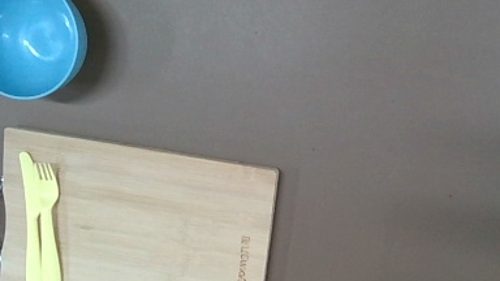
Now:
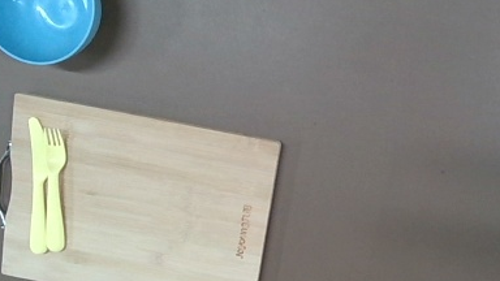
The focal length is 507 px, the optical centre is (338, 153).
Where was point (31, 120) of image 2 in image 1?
[22, 154]
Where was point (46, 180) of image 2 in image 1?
[39, 215]
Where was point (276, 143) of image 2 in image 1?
[273, 171]
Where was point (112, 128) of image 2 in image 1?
[104, 160]
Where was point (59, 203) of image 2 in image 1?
[53, 238]
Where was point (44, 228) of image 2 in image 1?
[40, 264]
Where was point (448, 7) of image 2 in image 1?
[450, 21]
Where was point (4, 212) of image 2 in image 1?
[0, 249]
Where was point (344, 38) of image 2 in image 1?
[340, 58]
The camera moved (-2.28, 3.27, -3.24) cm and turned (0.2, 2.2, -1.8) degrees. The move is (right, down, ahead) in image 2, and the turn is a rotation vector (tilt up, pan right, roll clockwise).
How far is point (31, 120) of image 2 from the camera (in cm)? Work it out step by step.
Same point in image 1: (22, 154)
Lens distortion: small
Corrected for the turn = (22, 154) rotated by (-0.2, -2.2, 1.8) degrees = (-6, 145)
Shift in x = -6 - 31 = -37 px
Pixels from centre = -6 - 338 = -344 px
Depth = (focal length * move right - pixels from centre * move ahead) / shift = (507 * (-2.28) - (-344) * (-3.24)) / (-37) = (-1155.96 - 1114.56) / (-37) = -2270.52 / (-37) = 61.4 cm
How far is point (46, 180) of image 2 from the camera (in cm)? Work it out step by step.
Same point in image 1: (39, 215)
Lens distortion: small
Corrected for the turn = (39, 215) rotated by (-0.2, -2.2, 1.8) degrees = (10, 208)
Shift in x = 10 - 46 = -36 px
Pixels from centre = 10 - 338 = -328 px
Depth = (focal length * move right - pixels from centre * move ahead) / shift = (507 * (-2.28) - (-328) * (-3.24)) / (-36) = (-1155.96 - 1062.72) / (-36) = -2218.68 / (-36) = 61.6 cm
